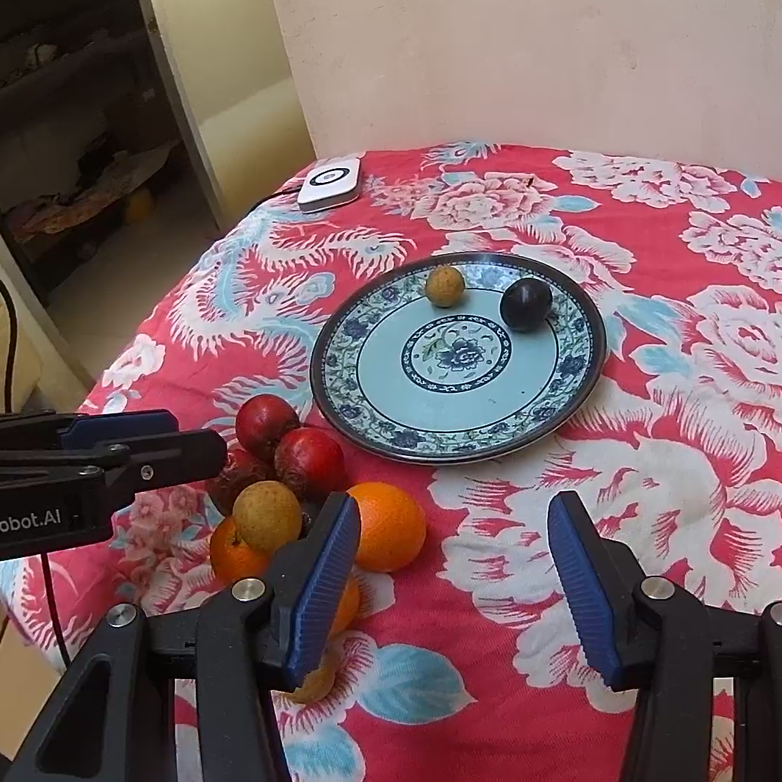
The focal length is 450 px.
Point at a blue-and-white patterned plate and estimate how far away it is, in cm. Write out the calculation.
Location: (416, 380)
Edge pixels: (311, 377), (604, 339)
Span in the image = sqrt((604 - 311)^2 + (377 - 339)^2) = 295 px
Real span ≈ 14.6 cm
Distance from the camera = focal length * real span / span in the image = 450 * 14.6 / 295 = 22.3 cm
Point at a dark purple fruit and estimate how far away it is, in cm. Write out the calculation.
Location: (526, 301)
Edge pixels: (526, 277), (526, 331)
Span in the image = 331 - 277 = 54 px
Real span ≈ 2.7 cm
Distance from the camera = focal length * real span / span in the image = 450 * 2.7 / 54 = 22.5 cm
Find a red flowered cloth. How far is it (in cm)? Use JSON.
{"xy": [750, 443], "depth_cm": 17.2}
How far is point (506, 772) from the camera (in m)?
0.106
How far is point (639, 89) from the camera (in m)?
0.340
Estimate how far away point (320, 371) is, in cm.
22.3
